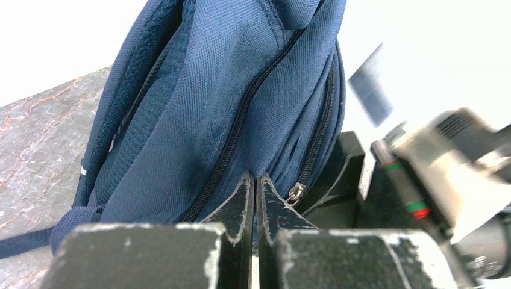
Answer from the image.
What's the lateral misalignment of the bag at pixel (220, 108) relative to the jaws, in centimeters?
Centering the tool tip on the bag at pixel (220, 108) calls for a sideways translation of 1.7 cm to the left.
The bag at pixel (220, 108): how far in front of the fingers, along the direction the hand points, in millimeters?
The fingertips would draw even with the bag at pixel (220, 108) after a forward move of 17 mm.
